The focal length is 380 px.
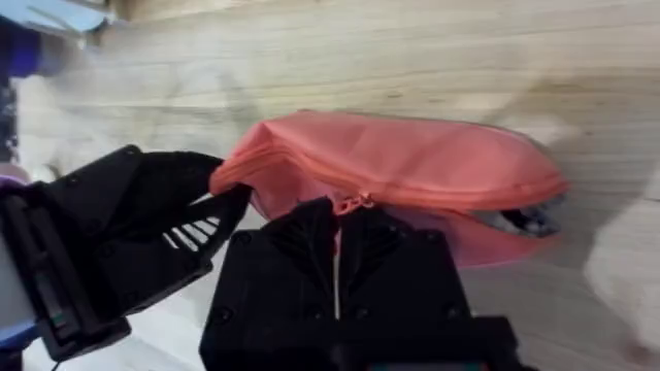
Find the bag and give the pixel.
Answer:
(414, 164)

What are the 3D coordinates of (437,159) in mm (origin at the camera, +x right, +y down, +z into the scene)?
(55, -11, 202)

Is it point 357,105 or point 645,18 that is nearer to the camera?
point 645,18

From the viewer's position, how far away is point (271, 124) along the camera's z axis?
0.752 ft

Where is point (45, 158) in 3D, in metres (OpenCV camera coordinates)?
(-0.422, -0.032, 0.550)

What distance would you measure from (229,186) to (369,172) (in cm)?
9.6

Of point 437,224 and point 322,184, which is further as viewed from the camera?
point 322,184

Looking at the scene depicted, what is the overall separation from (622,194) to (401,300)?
16.9cm

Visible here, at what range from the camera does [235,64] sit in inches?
13.74

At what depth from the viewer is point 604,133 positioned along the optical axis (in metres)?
0.210

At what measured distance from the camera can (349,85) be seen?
0.952ft

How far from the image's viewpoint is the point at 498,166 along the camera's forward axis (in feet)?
0.641

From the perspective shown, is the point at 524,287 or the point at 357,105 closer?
the point at 524,287

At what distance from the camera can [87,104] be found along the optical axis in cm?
48.4

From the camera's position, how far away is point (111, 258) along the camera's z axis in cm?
21.0

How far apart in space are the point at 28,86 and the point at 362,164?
0.609 metres

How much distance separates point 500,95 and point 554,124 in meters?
0.035

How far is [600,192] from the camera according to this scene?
21.2 cm
